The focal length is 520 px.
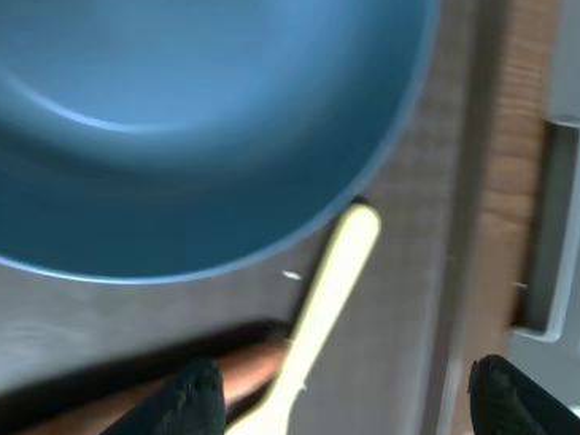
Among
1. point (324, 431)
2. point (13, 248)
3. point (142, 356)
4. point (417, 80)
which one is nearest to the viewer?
point (13, 248)

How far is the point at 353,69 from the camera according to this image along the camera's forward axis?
0.693 feet

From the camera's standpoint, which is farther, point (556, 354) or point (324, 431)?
point (556, 354)

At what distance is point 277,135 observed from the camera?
0.702ft

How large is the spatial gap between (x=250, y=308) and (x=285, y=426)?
0.062m

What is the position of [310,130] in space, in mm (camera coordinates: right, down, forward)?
(9, -36, 212)

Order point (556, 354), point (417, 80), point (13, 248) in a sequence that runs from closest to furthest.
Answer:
1. point (13, 248)
2. point (417, 80)
3. point (556, 354)

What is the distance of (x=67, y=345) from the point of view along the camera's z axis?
203 millimetres

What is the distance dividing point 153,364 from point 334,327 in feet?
0.311

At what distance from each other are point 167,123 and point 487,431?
0.160 m

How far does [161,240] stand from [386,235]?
0.142m

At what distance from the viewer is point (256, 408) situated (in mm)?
246

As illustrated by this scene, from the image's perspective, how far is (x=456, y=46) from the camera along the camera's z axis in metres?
0.280

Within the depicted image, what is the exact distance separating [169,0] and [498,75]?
0.204m

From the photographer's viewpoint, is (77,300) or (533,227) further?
(533,227)

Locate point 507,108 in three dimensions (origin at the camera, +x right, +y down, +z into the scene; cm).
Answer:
(14.0, -7.0, 31.6)

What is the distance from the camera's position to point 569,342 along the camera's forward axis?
0.329m

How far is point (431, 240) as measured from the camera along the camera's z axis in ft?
0.986

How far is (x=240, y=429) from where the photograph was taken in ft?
0.792

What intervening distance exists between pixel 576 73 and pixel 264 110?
0.741ft

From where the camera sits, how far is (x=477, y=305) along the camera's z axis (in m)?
0.341

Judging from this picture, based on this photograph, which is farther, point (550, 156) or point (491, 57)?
point (550, 156)

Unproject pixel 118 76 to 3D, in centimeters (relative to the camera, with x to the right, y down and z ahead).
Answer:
(-6.1, -5.1, 19.0)
